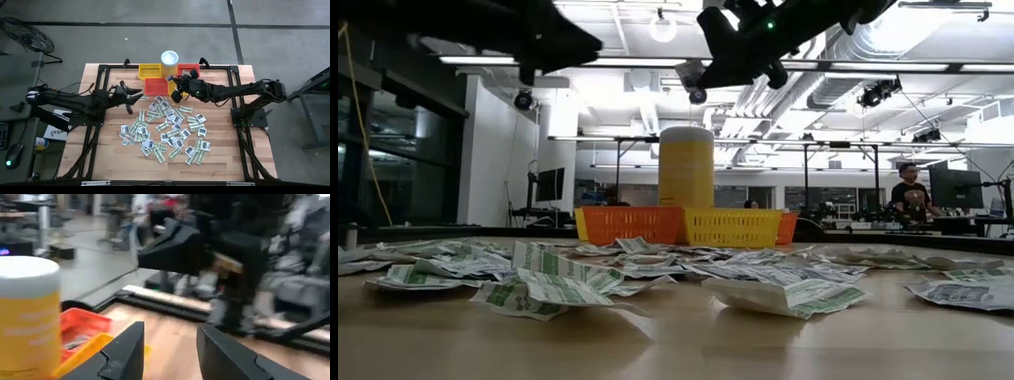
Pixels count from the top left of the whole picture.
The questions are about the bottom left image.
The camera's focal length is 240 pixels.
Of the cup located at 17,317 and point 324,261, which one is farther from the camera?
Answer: point 324,261
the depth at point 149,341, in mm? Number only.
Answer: 596
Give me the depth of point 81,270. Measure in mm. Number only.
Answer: 4248
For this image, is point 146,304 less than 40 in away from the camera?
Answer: yes
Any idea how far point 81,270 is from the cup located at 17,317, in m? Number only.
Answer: 4.202
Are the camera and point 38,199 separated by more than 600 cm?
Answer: no
